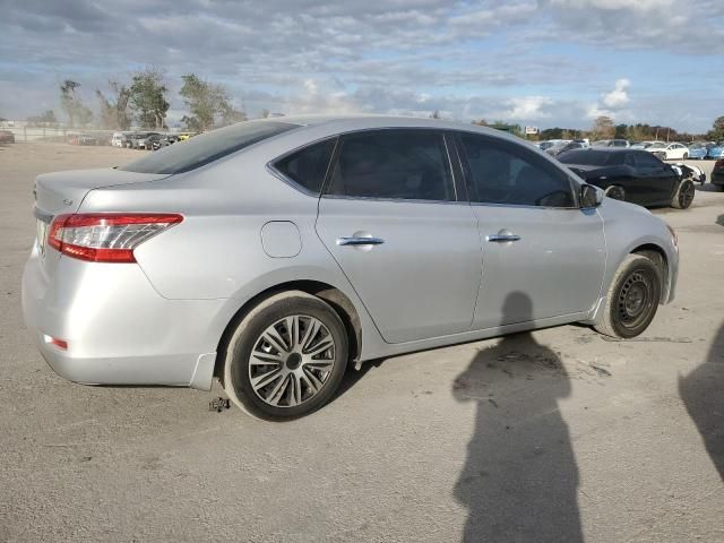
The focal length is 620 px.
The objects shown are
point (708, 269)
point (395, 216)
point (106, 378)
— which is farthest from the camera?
point (708, 269)

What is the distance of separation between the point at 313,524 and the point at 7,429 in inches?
72.1

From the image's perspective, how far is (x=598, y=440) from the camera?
11.0 ft

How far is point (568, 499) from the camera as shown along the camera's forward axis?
279cm

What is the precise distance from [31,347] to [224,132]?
6.98 ft

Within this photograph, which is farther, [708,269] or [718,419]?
[708,269]

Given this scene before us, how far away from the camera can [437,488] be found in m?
2.87

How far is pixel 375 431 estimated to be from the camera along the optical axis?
11.2ft

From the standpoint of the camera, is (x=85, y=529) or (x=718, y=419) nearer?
(x=85, y=529)

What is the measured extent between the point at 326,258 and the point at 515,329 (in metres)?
1.67

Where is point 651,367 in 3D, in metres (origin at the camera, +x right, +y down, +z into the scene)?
(2.10, 0.69, 4.47)

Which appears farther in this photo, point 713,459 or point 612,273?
point 612,273

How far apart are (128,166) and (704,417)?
385 centimetres

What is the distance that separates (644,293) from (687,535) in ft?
9.18

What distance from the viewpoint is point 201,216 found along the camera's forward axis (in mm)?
3031

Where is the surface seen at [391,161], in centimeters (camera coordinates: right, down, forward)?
(18, -68, 378)

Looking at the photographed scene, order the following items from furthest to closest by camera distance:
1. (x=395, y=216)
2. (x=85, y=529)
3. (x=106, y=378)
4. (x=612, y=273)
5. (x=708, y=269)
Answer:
(x=708, y=269) → (x=612, y=273) → (x=395, y=216) → (x=106, y=378) → (x=85, y=529)

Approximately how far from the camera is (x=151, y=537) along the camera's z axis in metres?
2.48

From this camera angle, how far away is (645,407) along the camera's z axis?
3795mm

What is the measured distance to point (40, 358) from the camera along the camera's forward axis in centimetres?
427

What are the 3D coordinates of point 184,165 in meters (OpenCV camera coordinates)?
(-1.00, -0.60, 3.47)

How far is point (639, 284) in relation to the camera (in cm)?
497

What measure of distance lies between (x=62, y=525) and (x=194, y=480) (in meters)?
0.58
